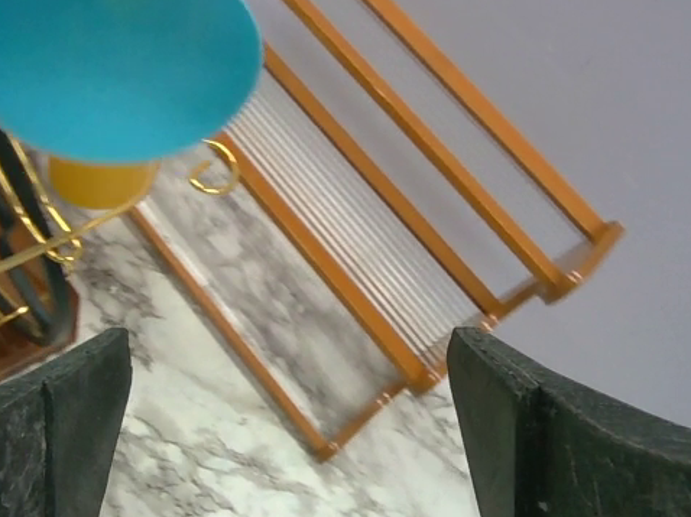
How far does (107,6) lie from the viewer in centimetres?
16.4

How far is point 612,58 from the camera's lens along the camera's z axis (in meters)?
0.52

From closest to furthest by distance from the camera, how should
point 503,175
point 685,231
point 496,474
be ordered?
point 496,474 < point 503,175 < point 685,231

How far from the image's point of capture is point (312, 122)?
588 mm

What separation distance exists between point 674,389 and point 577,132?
0.974 ft

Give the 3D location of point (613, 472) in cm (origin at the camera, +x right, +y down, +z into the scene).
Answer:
(3.4, 2.7, 7.2)

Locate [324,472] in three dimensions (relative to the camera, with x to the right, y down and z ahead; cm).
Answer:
(-2.1, 21.3, 56.1)

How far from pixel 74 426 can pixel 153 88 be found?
0.392 feet

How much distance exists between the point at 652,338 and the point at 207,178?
0.53 meters

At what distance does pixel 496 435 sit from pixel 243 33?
13.4 centimetres

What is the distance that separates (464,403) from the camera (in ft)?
0.45

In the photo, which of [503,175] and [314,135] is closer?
[503,175]

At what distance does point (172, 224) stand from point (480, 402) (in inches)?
21.82

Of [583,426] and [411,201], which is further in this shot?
[411,201]

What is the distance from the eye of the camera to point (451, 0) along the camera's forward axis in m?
0.58

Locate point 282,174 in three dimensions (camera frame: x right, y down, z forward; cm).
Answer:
(-6.0, -8.0, 54.2)

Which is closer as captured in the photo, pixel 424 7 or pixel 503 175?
pixel 503 175

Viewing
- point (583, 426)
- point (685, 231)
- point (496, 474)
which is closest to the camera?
point (583, 426)

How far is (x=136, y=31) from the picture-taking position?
0.17 meters

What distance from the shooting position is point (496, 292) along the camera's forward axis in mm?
578

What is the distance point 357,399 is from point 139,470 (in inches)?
9.38

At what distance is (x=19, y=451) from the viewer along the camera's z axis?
3.44 inches

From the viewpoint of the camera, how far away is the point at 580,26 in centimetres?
52.4
